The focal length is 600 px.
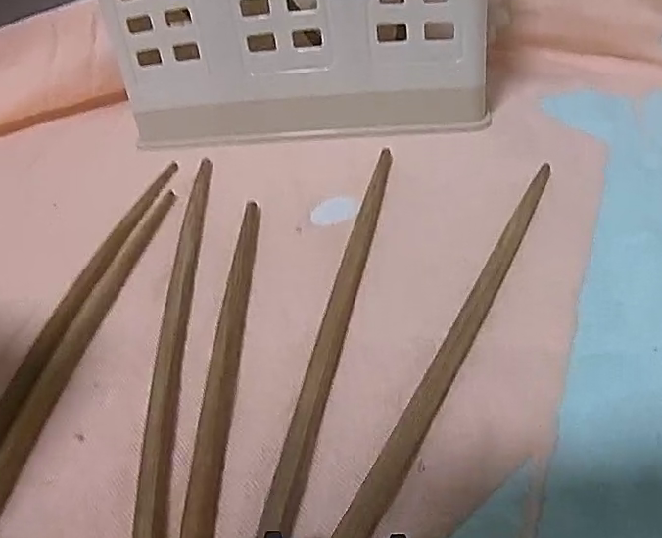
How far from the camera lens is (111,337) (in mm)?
199

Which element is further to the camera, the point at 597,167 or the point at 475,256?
the point at 597,167

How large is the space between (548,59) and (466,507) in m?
0.33

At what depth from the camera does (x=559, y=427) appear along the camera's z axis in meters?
0.15

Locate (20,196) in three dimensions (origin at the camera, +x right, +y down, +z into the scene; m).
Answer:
(-0.172, -0.048, 0.306)

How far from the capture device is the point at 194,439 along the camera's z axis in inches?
6.28

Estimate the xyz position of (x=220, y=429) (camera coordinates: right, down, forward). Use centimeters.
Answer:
(-3.0, 4.3, 15.9)

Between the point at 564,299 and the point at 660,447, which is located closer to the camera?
the point at 660,447

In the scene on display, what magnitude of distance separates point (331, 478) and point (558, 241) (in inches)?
5.06

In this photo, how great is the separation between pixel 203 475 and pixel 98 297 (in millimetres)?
101

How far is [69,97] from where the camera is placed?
385mm

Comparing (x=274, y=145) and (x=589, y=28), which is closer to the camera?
(x=274, y=145)

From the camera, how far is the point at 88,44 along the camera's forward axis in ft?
1.22

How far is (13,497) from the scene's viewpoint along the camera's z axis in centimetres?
14.8

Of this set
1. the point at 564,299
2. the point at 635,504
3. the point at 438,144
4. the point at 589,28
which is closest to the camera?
the point at 635,504

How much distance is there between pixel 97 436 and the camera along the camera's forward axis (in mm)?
164

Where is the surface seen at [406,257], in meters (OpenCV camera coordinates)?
(0.027, -0.005, 0.216)

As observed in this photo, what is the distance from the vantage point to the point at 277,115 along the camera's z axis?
300mm

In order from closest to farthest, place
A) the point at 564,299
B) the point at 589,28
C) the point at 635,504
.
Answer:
the point at 635,504 → the point at 564,299 → the point at 589,28

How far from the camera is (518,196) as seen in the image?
0.24m

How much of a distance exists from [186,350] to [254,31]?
16.5 cm

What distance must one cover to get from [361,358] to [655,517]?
9.5 centimetres

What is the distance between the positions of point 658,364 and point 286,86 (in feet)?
0.69
